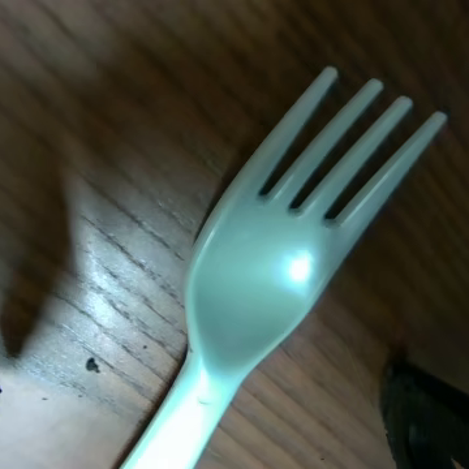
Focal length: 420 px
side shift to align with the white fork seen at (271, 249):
0.7 in to the right
